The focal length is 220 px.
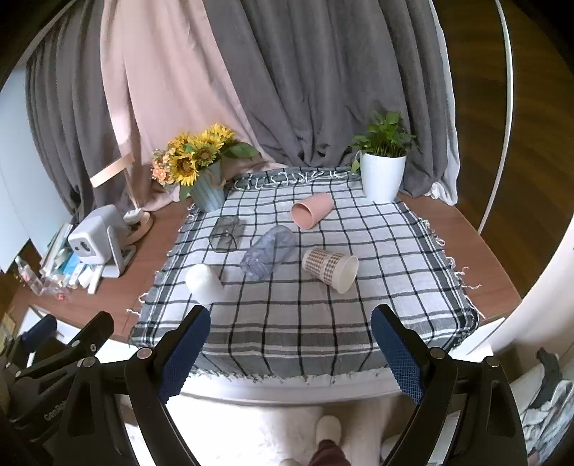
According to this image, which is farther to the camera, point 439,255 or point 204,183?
point 204,183

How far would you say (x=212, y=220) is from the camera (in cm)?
65.9

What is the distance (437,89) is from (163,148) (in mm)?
897

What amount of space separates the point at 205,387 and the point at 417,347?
2.344 ft

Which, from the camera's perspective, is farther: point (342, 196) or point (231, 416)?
point (231, 416)

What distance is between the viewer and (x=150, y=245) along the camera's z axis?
0.613m

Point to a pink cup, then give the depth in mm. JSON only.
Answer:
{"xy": [310, 213], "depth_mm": 564}

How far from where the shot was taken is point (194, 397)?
861mm

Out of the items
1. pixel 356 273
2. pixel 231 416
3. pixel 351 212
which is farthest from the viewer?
pixel 231 416

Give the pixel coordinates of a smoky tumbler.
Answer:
[224,236]

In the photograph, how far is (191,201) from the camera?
800 mm

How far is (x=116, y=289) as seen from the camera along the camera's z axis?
48.0 cm

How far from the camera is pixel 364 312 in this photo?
0.366 meters

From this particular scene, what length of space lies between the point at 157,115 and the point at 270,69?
0.404m

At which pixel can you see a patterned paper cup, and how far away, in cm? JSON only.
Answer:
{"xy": [330, 263], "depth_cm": 38.5}

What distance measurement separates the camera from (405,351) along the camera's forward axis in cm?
7.1

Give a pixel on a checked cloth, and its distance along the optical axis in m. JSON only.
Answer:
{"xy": [323, 301], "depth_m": 0.397}

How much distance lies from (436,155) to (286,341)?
0.651m

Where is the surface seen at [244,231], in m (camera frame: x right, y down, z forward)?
(-0.124, -0.040, 0.590)

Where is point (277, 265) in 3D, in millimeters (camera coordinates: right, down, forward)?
(-27, 40, 450)

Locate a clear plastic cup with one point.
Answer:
[267,256]

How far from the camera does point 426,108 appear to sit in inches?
17.26
